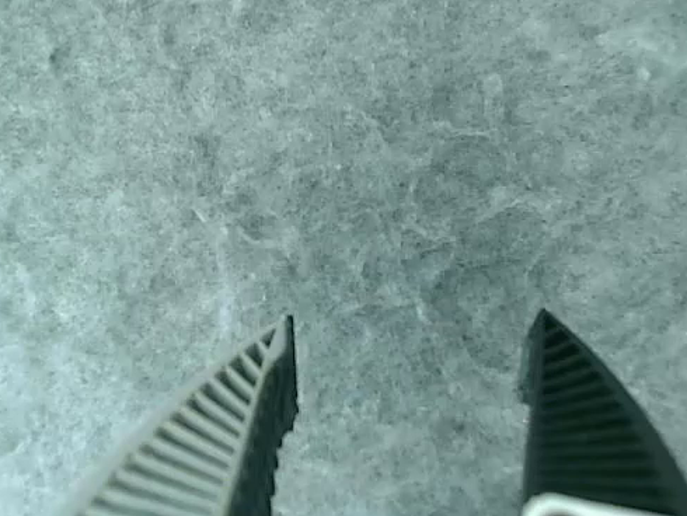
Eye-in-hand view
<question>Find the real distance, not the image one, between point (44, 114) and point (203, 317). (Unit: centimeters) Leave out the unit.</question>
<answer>7.5</answer>
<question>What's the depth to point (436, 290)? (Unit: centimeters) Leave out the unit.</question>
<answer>17.1</answer>
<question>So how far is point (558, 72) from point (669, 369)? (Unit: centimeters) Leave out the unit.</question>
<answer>8.7</answer>
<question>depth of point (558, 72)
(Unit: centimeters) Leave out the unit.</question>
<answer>17.8</answer>
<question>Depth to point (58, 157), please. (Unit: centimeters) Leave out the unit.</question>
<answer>18.1</answer>
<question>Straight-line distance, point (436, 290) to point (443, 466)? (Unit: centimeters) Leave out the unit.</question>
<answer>4.6</answer>
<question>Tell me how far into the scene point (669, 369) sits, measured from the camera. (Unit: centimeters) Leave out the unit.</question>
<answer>16.5</answer>
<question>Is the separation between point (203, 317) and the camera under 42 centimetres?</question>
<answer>Yes</answer>
